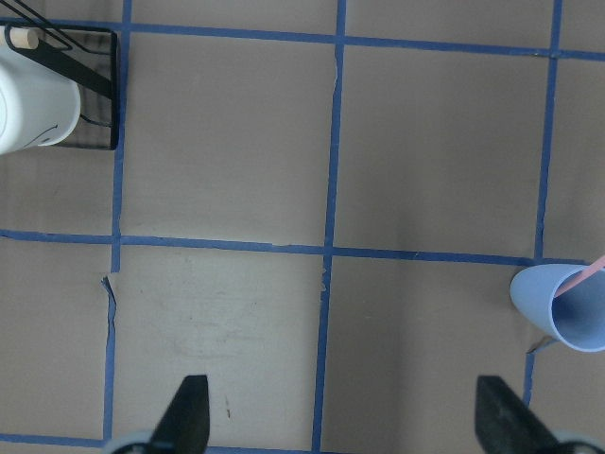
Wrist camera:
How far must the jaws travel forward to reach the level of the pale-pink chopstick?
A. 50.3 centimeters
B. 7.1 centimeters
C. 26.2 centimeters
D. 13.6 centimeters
C.
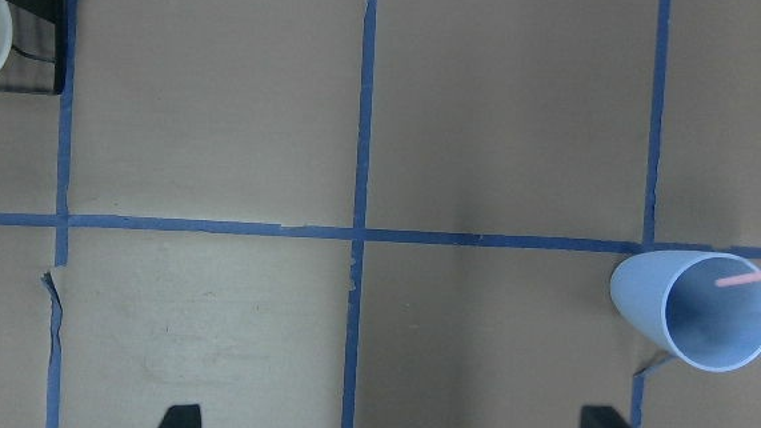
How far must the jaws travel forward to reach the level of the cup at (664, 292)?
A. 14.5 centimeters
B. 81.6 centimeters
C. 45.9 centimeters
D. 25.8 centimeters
D.
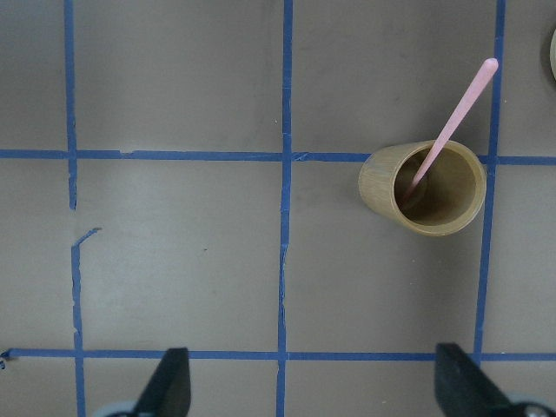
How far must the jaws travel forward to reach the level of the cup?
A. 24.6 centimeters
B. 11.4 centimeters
A.
